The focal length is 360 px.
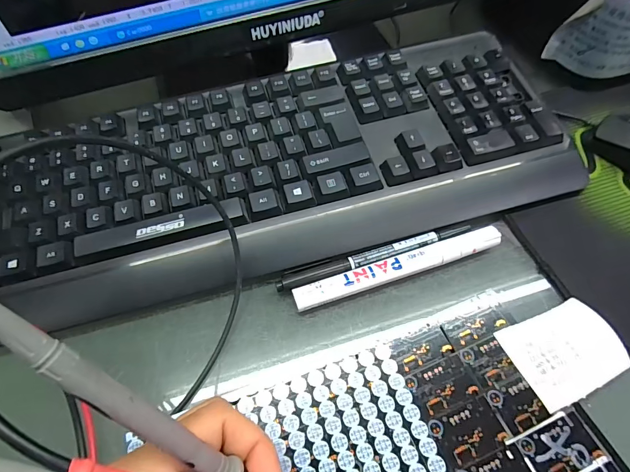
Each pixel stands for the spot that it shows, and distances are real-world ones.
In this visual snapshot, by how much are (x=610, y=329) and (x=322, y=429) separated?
167mm

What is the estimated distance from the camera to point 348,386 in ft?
0.674

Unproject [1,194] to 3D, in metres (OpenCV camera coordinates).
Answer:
(-0.223, -0.030, 0.242)

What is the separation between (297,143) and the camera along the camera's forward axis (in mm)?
265

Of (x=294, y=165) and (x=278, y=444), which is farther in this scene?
(x=294, y=165)

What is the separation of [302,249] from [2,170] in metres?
0.227

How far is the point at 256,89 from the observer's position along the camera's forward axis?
0.284 meters

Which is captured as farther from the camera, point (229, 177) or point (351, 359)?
point (229, 177)

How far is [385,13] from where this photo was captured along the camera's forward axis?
0.291 metres

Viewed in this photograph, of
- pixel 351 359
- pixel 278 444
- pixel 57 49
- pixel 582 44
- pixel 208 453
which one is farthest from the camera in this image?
pixel 582 44

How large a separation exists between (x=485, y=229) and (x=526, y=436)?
12.3 centimetres

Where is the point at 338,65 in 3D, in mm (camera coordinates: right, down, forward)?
(18, -140, 299)

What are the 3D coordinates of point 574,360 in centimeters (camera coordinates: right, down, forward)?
(14.0, 6.8, 20.9)

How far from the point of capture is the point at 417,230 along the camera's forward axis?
0.257 metres

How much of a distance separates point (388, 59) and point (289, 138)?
0.111 m

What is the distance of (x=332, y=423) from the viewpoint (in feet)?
0.643

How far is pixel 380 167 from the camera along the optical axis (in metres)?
0.265

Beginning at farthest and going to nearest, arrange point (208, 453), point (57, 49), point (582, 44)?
point (582, 44) > point (57, 49) > point (208, 453)

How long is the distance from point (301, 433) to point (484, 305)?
13.5 cm

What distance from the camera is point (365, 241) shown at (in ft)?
0.830

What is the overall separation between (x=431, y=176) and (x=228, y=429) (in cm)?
20.5

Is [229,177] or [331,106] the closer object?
[229,177]

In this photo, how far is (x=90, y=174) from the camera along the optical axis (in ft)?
0.817
